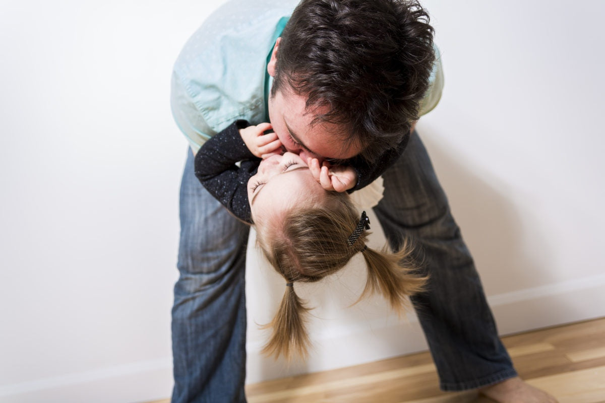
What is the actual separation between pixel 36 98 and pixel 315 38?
92 cm

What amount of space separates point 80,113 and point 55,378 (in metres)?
0.78

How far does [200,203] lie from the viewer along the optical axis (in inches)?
44.9

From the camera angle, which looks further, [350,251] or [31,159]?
[31,159]

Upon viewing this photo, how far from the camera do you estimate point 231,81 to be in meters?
0.96

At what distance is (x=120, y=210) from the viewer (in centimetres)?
142

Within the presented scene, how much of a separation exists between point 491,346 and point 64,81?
1.25 metres

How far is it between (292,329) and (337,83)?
0.47 metres

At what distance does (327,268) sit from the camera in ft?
2.92

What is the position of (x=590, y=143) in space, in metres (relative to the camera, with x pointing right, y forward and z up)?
(0.81, 1.46, 0.16)

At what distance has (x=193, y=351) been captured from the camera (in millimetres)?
1140

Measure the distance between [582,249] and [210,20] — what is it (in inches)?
47.7

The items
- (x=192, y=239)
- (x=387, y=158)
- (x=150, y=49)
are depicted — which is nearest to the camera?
(x=387, y=158)

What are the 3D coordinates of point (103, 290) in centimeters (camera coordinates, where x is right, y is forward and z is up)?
(-56, 147, -25)

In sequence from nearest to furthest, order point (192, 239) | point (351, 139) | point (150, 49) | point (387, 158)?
1. point (351, 139)
2. point (387, 158)
3. point (192, 239)
4. point (150, 49)

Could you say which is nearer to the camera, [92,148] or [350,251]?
[350,251]

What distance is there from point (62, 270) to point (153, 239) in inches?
10.8

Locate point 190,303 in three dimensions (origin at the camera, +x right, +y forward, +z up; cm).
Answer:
(-25, 114, -22)

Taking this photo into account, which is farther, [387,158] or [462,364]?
[462,364]

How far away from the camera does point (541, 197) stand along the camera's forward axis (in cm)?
148

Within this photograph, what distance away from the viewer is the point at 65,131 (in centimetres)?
136

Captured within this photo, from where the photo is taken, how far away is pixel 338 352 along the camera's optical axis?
1505mm

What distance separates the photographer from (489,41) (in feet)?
4.51
